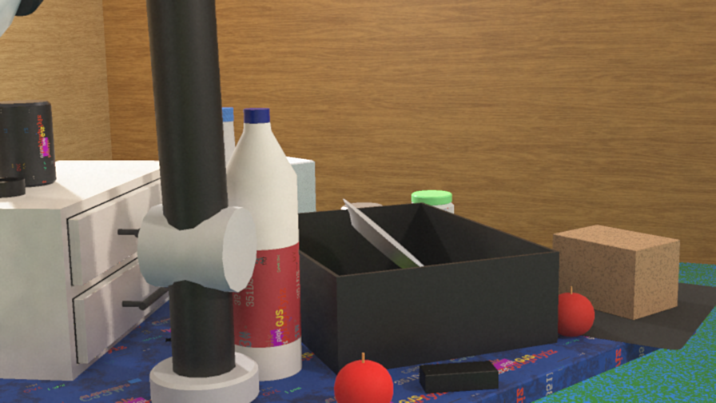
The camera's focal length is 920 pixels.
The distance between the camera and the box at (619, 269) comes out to 1.3 m.
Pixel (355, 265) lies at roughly 1.5 m from the camera.
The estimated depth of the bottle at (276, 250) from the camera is 1.0 m.
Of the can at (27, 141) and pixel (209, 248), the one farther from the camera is the can at (27, 141).
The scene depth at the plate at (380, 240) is 1.3 m.
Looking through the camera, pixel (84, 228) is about 1.1 m away.
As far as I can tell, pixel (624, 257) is 1.3 m from the camera.
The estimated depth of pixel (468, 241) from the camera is 1.4 m.
